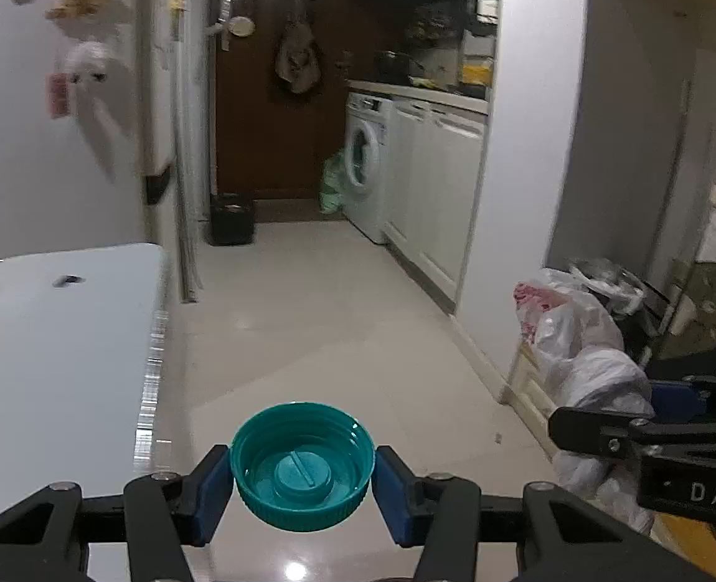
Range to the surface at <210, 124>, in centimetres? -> It's 267.4 centimetres away.
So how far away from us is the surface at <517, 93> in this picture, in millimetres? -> Depth: 1318 millimetres.
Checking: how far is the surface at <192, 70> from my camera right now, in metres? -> I'd say 2.368 metres.
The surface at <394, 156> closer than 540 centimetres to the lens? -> yes
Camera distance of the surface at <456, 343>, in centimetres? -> I'd say 179.7 centimetres.
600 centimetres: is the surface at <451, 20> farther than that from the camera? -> no
